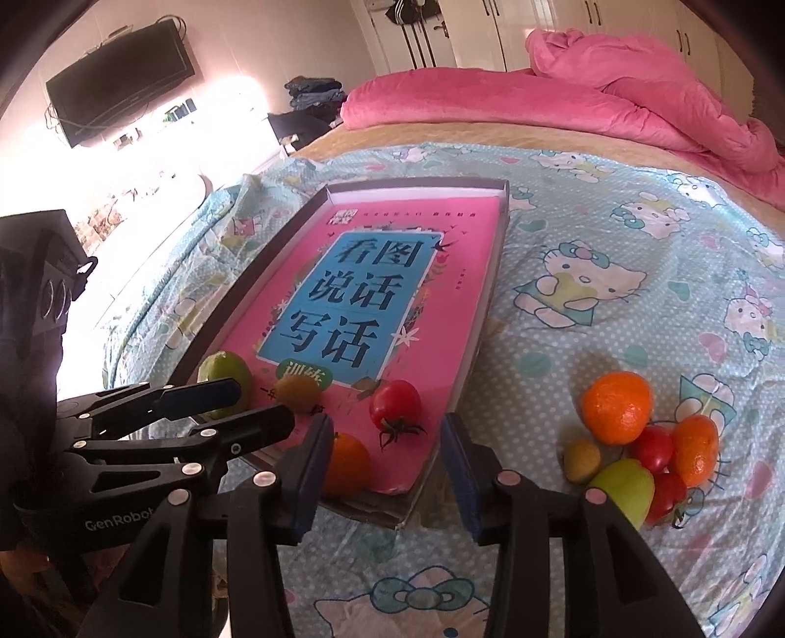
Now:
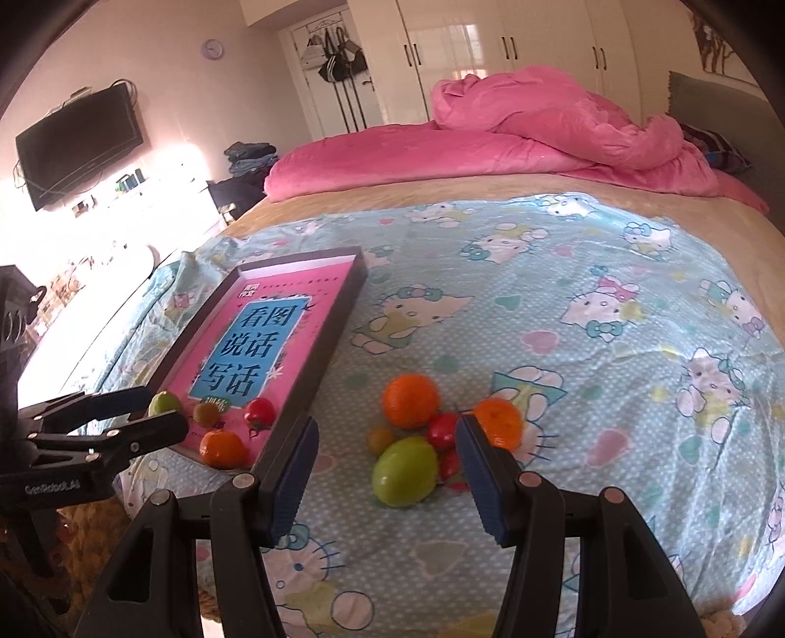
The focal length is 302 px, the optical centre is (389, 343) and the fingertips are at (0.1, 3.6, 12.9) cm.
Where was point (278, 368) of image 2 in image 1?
[411, 330]
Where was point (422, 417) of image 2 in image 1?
[637, 433]
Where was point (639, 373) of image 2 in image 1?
[779, 402]
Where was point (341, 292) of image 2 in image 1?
[494, 231]
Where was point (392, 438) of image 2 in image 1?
[599, 457]
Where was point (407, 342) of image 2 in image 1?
[590, 319]
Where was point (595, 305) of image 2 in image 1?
[746, 315]
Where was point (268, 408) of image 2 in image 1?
[414, 398]
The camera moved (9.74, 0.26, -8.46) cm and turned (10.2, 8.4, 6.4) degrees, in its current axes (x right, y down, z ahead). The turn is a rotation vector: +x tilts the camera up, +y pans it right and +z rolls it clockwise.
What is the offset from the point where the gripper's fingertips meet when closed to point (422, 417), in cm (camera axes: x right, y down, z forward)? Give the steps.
Match in image 1: (637, 433)
Lens distortion: too large to triangulate
Estimated depth: about 20.9 cm
Right of the camera: about 2.4 cm
Down from the camera: about 5.3 cm
Offset = (right, down, depth) - fingertips = (2.4, 5.3, 20.9) - (0.1, 3.6, 12.9) = (2.3, 1.7, 8.0) cm
Between the fingers? no
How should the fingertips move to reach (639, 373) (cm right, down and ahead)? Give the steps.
Match in image 1: (779, 402)
Lens distortion: too large to triangulate
Estimated depth: about 19.3 cm
Right of the camera: about 21.5 cm
Down from the camera: about 2.5 cm
Offset = (right, down, depth) - fingertips = (21.5, 2.5, 19.3) - (0.1, 3.6, 12.9) = (21.4, -1.1, 6.4) cm
Between the fingers? no
